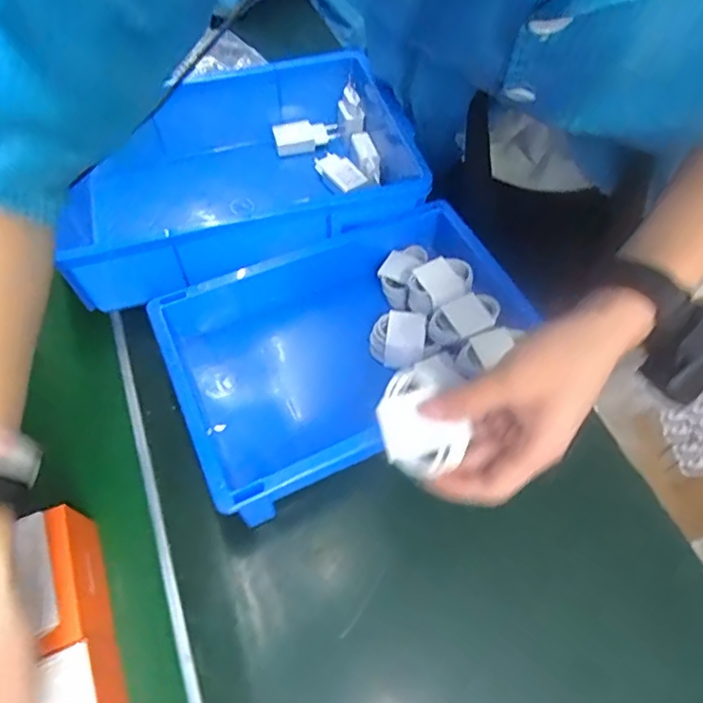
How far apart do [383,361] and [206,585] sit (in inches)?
9.53

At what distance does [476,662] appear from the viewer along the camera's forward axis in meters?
0.426

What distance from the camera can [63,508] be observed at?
0.418 metres

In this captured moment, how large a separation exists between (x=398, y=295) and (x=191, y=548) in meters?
0.295

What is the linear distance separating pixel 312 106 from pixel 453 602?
0.572 m

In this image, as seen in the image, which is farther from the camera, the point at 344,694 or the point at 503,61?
the point at 344,694

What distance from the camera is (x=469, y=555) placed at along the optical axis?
0.461m

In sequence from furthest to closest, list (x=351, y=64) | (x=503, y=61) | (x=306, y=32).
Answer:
(x=306, y=32)
(x=351, y=64)
(x=503, y=61)

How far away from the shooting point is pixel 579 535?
0.458m

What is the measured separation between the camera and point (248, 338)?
548 mm

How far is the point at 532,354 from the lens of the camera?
0.327 meters

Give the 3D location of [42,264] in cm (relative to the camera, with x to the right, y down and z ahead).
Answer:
(-17.7, -4.9, 31.9)

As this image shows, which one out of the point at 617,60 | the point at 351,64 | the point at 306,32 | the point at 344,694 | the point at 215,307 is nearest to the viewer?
the point at 617,60

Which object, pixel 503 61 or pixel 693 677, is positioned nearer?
pixel 503 61

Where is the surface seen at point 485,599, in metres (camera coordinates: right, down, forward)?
(0.107, 0.197, 0.446)

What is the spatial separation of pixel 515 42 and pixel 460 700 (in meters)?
0.434

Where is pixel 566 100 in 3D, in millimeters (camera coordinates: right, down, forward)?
(130, -152, 340)

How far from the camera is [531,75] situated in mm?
320

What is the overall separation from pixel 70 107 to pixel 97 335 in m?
0.333

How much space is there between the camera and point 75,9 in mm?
235

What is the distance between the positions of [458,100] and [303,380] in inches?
12.17

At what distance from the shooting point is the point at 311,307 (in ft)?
1.913
